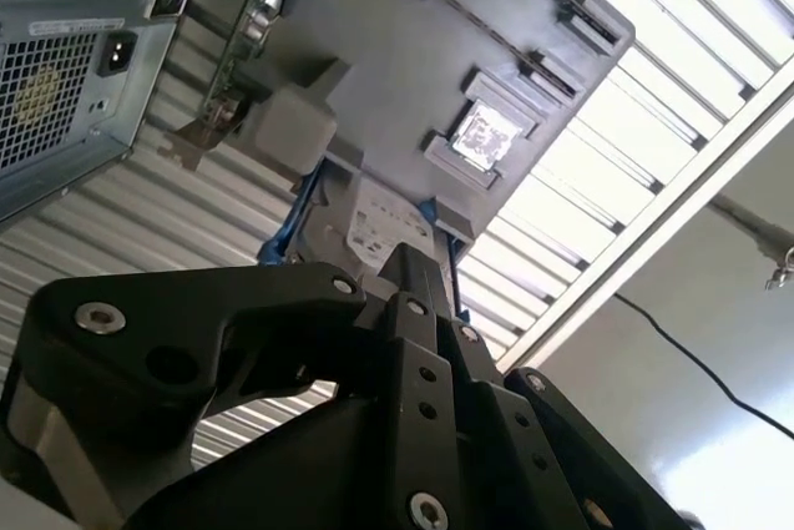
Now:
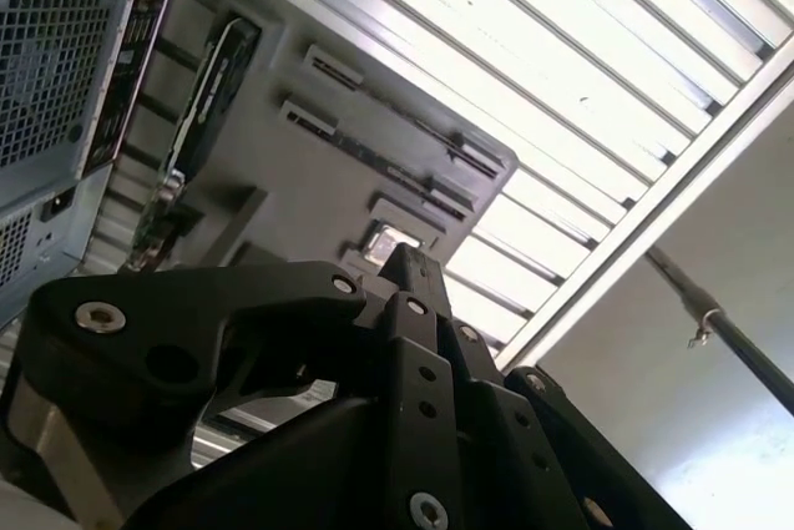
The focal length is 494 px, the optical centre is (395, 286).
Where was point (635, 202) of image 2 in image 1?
[755, 92]
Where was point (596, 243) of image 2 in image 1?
[702, 142]
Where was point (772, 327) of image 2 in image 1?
out of view
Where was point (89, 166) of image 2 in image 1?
[157, 7]
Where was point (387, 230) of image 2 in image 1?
[481, 112]
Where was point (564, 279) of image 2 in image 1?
[662, 187]
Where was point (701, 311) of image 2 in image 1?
[781, 248]
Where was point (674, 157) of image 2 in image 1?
out of view
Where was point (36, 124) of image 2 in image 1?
out of view
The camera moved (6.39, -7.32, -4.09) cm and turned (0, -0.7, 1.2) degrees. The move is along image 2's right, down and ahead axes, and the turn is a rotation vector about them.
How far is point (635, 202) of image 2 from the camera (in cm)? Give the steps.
Match in image 1: (755, 92)
Lens distortion: small
With the camera's turn undone = (755, 92) rotated by (0, 0.7, -1.2) degrees = (760, 83)
Shift in x = 760 - 635 = 125 px
Pixels from centre = 760 - 395 = 365 px
Depth = (focal length · move right - pixels from centre · move ahead) / shift = (494 · 6.39 - 365 · (-4.09)) / 125 = (3156.66 - (-1492.85)) / 125 = 4649.51 / 125 = 37.2 cm
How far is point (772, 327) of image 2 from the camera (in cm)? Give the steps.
Match in image 1: out of view, so can't triangulate
Estimated depth ≈ 124.9 cm
